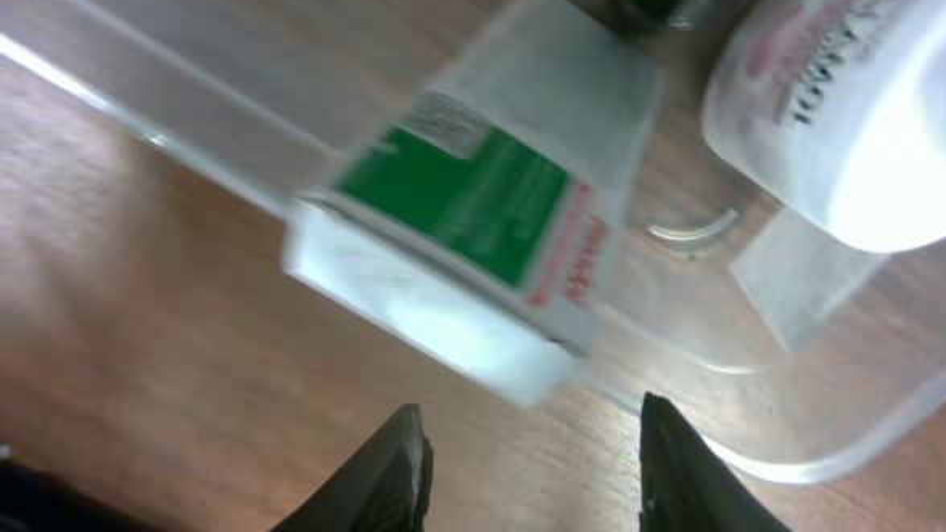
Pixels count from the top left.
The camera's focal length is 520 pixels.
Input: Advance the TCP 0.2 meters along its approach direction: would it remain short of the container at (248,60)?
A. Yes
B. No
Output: B
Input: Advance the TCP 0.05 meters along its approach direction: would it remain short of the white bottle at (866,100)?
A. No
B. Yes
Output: A
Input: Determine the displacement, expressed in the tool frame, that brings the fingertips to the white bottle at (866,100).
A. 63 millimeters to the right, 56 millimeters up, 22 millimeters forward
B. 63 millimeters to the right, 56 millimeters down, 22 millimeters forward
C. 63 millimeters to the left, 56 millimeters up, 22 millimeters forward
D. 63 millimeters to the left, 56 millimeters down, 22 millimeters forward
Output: A
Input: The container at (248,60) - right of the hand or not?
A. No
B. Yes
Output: A
